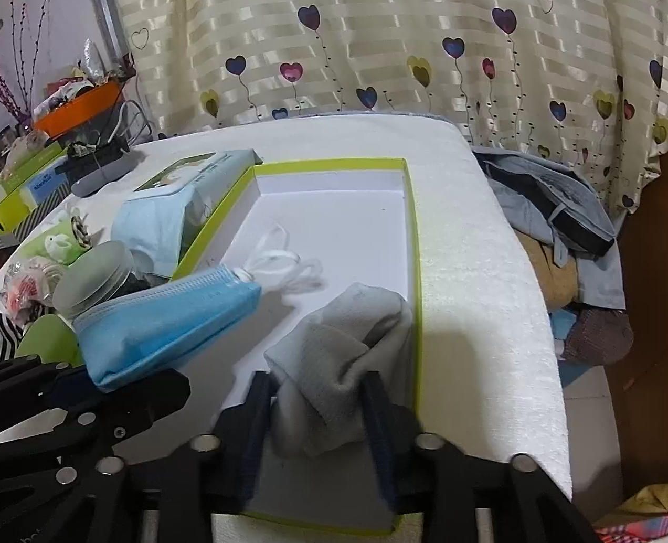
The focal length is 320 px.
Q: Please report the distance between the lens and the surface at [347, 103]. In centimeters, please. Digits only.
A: 67.4
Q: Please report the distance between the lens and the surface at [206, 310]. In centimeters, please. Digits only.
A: 12.2
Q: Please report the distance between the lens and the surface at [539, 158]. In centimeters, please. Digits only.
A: 53.6
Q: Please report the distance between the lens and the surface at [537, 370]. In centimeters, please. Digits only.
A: 15.3
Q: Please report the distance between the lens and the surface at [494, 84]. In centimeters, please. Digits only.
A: 57.6
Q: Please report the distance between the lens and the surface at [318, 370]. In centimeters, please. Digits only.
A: 11.6
